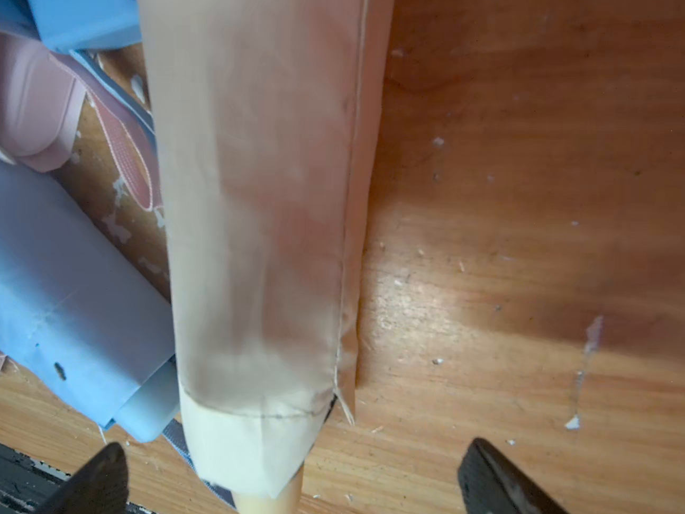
Up or down in the image to point at the cream sleeved umbrella at <258, 195>? -> Up.
Figure out whether the cream sleeved umbrella at <258, 195> lies left or right of the hand. -> Left.
how far in front of the tool tip is the cream sleeved umbrella at <258, 195>, along the approach -> About 0.7 inches.
